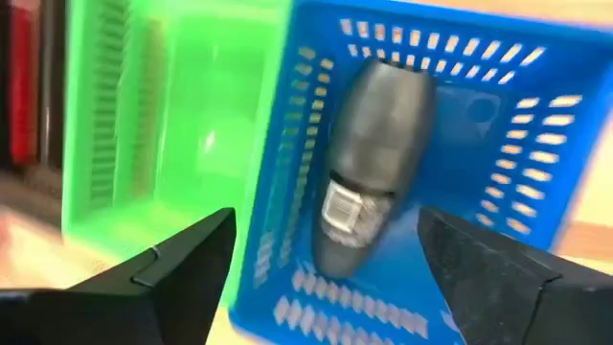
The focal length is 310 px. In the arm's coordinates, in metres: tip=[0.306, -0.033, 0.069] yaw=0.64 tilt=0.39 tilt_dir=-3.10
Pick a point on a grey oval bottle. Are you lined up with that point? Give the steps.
Grey oval bottle: pixel (369, 158)
Where the gripper would land: (357, 200)
Error right in the picture ≈ 0.005 m
Error up in the picture ≈ 0.020 m
Picture right, in the arm's axes = (cos(yaw), sin(yaw)) = (cos(0.64), sin(0.64)) = (0.802, 0.597)
Picture up, in the arm's axes = (-sin(yaw), cos(yaw)) = (-0.597, 0.802)
Move = error right × picture right + error up × picture up = 0.005 × (0.802, 0.597) + 0.020 × (-0.597, 0.802) = (-0.008, 0.019) m
Goal = tip + move = (0.306, -0.033) + (-0.008, 0.019) = (0.298, -0.014) m
Distance to move = √((-0.008)² + 0.019²) = 0.021 m
Lined up (within 0.02 m)? 0.021 ≥ 0.02, so no
